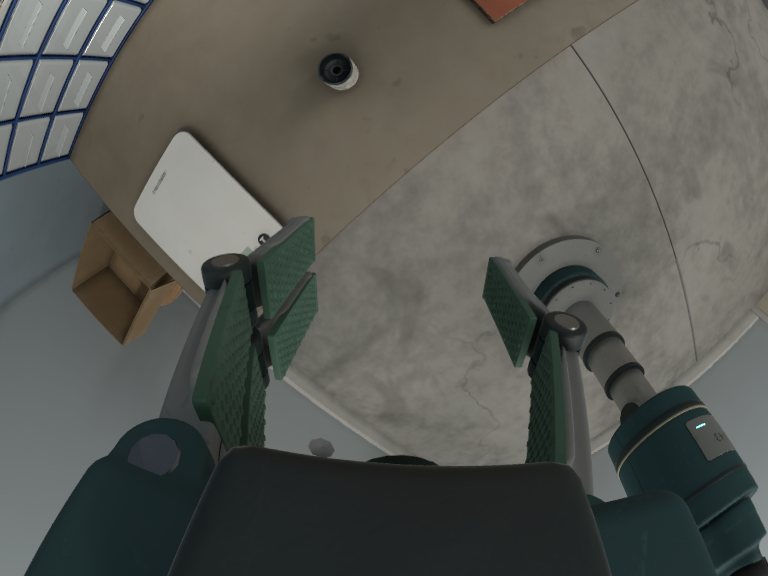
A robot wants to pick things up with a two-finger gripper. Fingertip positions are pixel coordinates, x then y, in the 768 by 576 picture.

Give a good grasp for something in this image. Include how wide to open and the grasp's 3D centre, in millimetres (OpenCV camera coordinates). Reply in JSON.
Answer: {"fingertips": [[322, 90], [358, 54]], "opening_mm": 57, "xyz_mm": [-48, -238, 314]}

